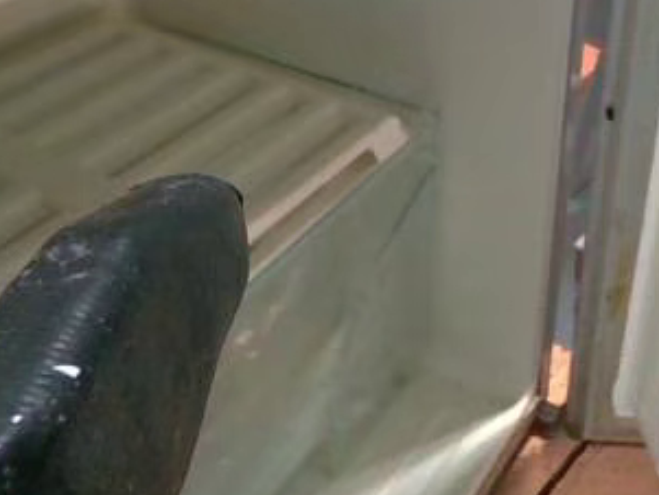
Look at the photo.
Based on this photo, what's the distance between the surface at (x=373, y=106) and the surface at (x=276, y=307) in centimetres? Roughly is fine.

13 centimetres

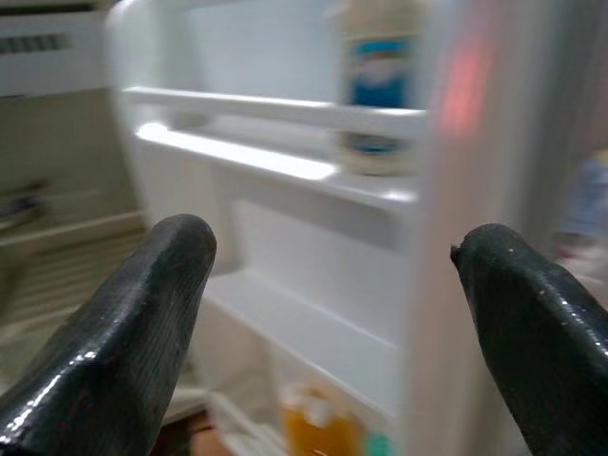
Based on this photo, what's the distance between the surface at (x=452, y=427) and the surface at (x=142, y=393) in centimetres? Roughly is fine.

30 centimetres

